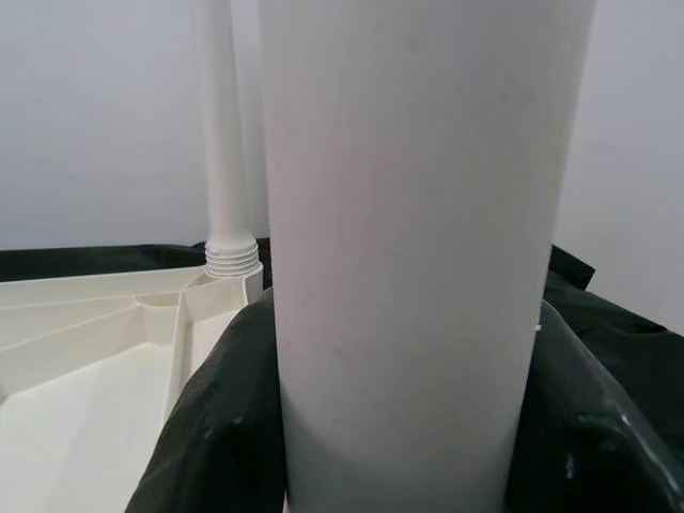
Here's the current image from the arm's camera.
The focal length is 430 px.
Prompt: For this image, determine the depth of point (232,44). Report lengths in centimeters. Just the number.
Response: 40.7

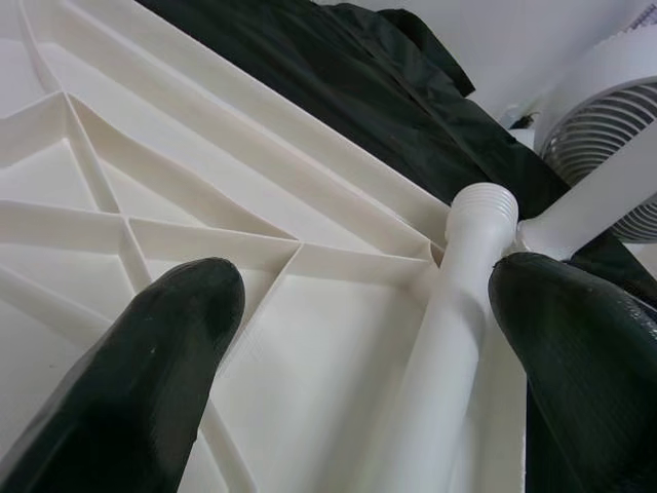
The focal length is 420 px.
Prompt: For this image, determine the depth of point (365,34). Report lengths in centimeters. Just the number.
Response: 57.0

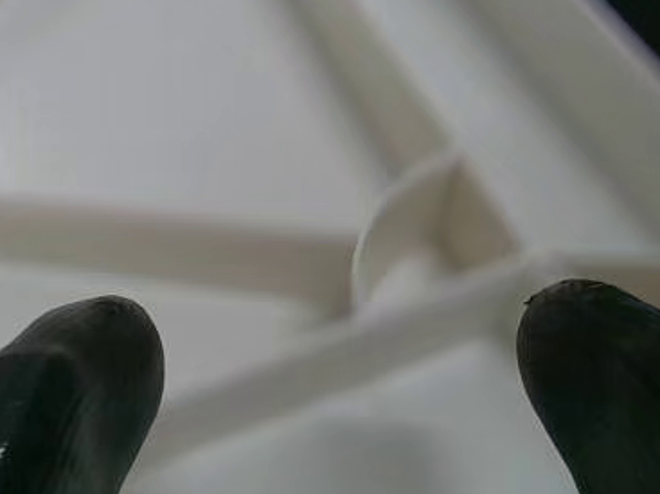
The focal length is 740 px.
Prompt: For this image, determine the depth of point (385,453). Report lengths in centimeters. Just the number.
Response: 14.0

